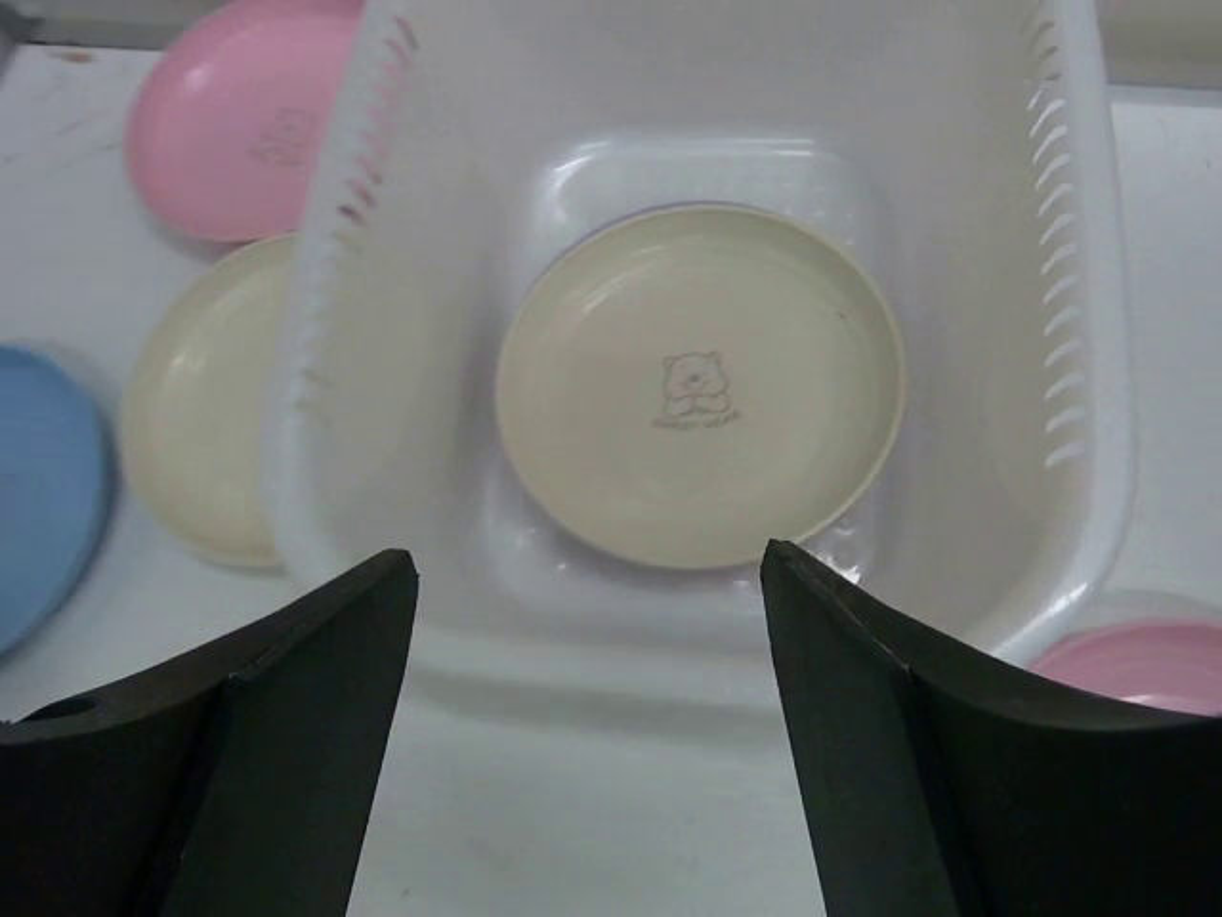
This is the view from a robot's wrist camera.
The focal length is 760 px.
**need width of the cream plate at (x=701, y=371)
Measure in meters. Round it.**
0.19 meters.

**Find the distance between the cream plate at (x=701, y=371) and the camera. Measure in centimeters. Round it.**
39 centimeters.

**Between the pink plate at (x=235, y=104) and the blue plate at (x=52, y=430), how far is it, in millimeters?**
245 millimeters.

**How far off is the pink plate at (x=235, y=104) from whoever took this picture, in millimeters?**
507 millimeters.

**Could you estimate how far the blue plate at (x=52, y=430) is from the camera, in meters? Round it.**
0.45 meters.

